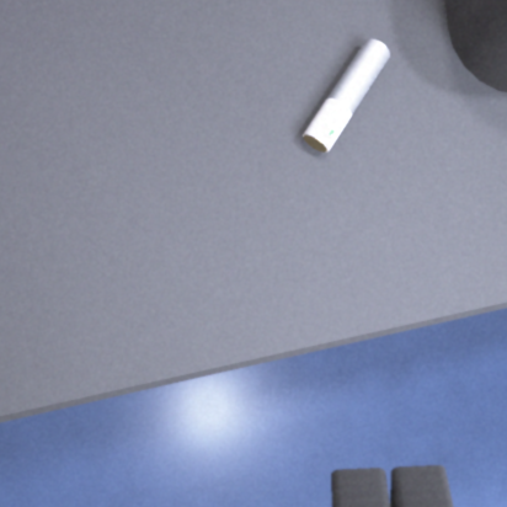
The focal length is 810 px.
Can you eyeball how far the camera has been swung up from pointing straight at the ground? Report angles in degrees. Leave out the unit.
12
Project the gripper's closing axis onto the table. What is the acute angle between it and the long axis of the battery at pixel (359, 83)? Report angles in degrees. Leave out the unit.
56
